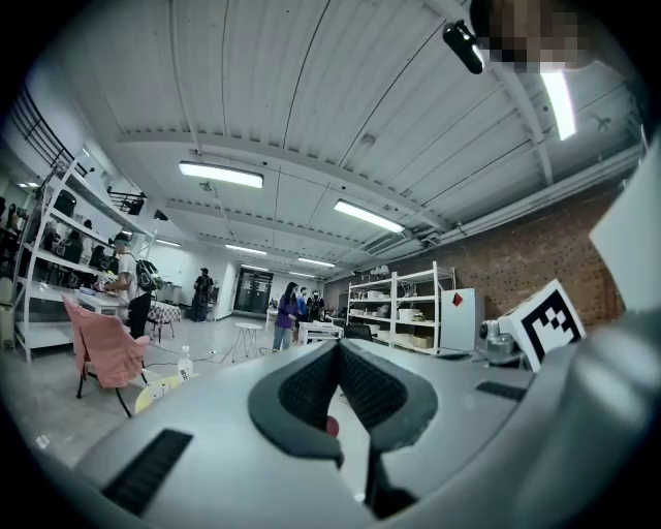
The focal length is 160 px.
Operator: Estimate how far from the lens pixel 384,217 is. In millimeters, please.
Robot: I'd estimate 2266 mm.
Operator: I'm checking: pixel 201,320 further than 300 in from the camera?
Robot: no
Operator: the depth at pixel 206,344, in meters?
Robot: Close to 2.517 m.
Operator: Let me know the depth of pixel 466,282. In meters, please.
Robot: 2.278 m from the camera.
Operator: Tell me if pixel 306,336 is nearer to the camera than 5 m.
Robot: yes
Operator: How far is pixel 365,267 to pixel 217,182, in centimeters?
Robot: My estimate is 465.9 cm.
